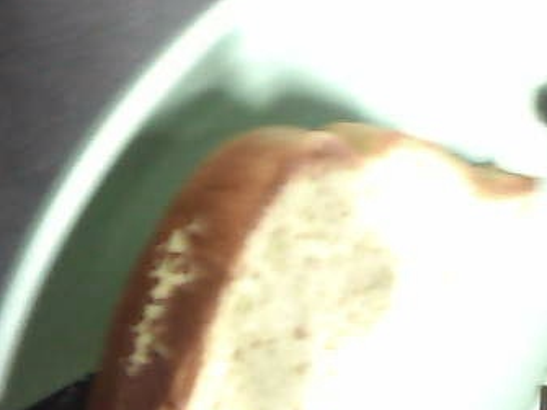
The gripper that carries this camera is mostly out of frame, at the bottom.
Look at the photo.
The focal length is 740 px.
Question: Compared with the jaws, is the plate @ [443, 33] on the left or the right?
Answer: right

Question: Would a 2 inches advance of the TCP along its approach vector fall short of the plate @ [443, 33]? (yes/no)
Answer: yes

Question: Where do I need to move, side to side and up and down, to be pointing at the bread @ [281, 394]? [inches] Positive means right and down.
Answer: (-0.3, -0.4)

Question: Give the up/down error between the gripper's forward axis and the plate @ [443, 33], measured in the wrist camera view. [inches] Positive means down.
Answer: -2.3

